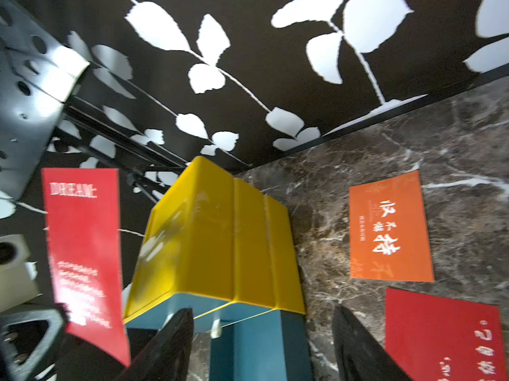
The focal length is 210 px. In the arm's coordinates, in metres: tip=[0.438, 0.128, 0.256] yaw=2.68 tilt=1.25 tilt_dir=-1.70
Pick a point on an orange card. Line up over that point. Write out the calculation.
Orange card: at (388, 228)
Where the gripper would land: (420, 350)
Offset right in the picture ≈ 0.014 m (measured parallel to the ground, though from here the point appears left of the landing spot)
Offset up in the picture ≈ 0.136 m
Picture right, in the arm's axes = (cos(yaw), sin(yaw)) = (cos(2.68), sin(2.68)) = (-0.895, 0.445)
Picture up, in the arm's axes = (-sin(yaw), cos(yaw)) = (-0.445, -0.895)
Move = offset right × picture right + offset up × picture up = 0.014 × (-0.895, 0.445) + 0.136 × (-0.445, -0.895) = (-0.073, -0.115) m
New position = tip + move = (0.438, 0.128) + (-0.073, -0.115) = (0.365, 0.013) m
Distance to move = √((-0.073)² + (-0.115)²) = 0.136 m
Lined up before moving (within 0.02 m)? 0.136 ≥ 0.02, so no
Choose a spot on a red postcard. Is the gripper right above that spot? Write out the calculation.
Red postcard: at (443, 335)
Where the gripper would land: (420, 350)
Offset right in the picture ≈ 0.026 m
Offset up in the picture ≈ 0.012 m
Picture right, in the arm's axes = (cos(yaw), sin(yaw)) = (cos(2.68), sin(2.68)) = (-0.895, 0.445)
Picture up, in the arm's axes = (-sin(yaw), cos(yaw)) = (-0.445, -0.895)
Move = offset right × picture right + offset up × picture up = 0.026 × (-0.895, 0.445) + 0.012 × (-0.445, -0.895) = (-0.029, 0.001) m
New position = tip + move = (0.438, 0.128) + (-0.029, 0.001) = (0.409, 0.129) m
Distance to move = √((-0.029)² + 0.001²) = 0.029 m
Lined up (within 0.02 m)? 0.029 ≥ 0.02, so no
